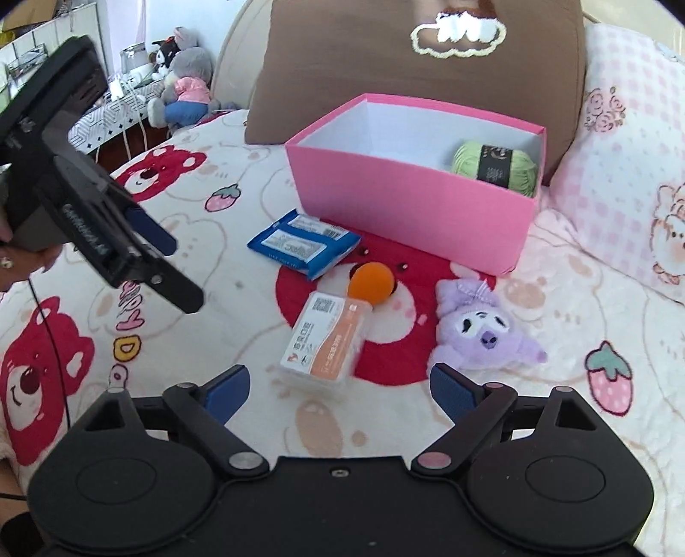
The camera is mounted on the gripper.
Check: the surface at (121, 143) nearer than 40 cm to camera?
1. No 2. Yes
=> 1.
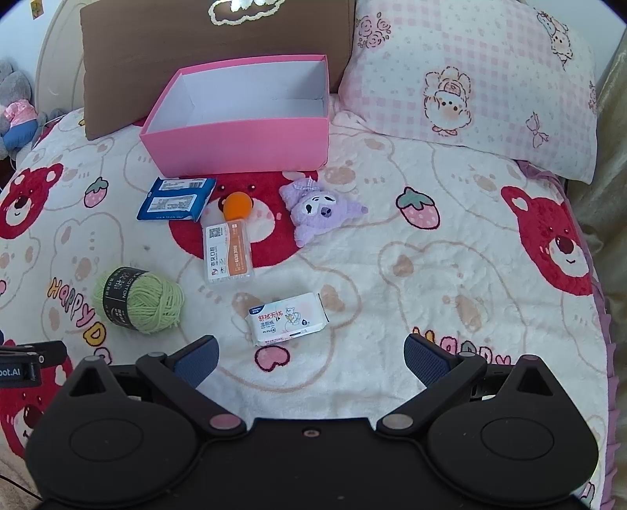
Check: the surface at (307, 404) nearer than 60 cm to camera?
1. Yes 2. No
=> 1.
